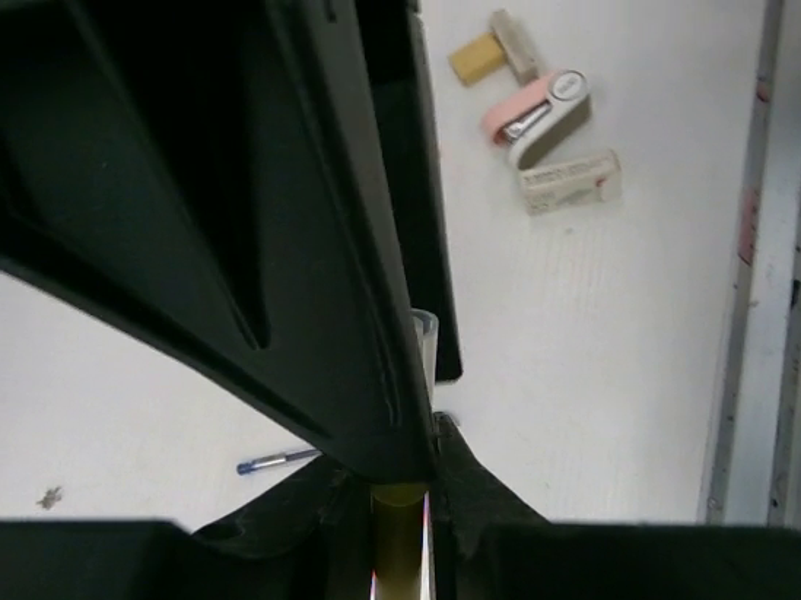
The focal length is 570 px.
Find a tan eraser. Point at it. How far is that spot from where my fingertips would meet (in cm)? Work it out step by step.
Where the fingertips would meet: pixel (401, 424), depth: about 14.9 cm
Tan eraser: pixel (482, 57), depth: about 37.8 cm
Forward = object depth - fingertip depth = 37.8 - 14.9 = 22.9 cm
Right of the fingertips: about 4.5 cm
Down from the fingertips: about -21.8 cm
Straight-line distance = sqrt(forward^2 + right^2 + down^2) = sqrt(22.9^2 + 4.5^2 + (-21.8)^2) = 31.9 cm
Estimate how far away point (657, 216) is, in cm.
33.2
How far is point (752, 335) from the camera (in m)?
0.312
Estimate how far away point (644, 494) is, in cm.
30.5
